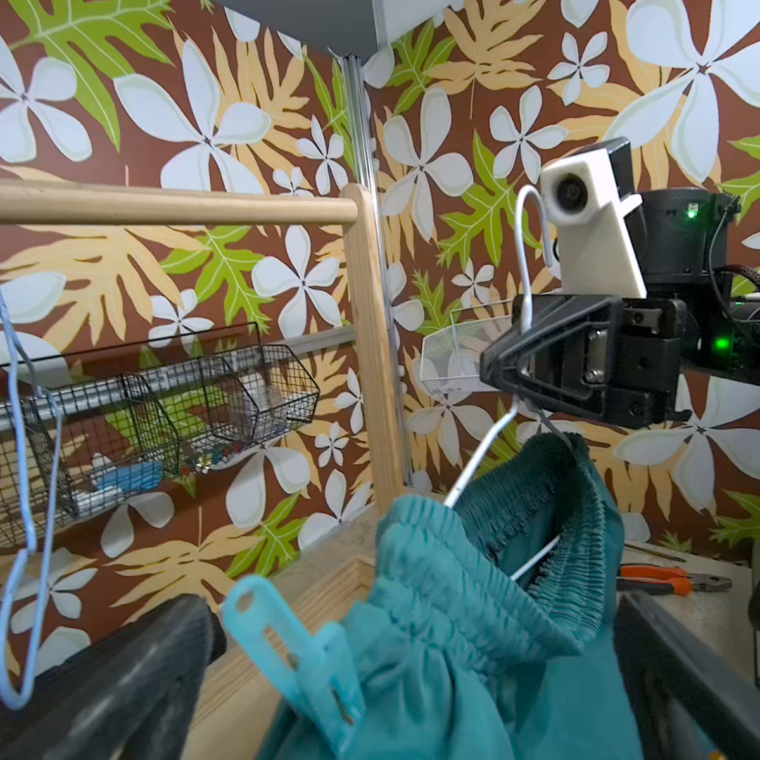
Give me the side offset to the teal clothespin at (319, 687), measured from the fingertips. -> left by 3cm
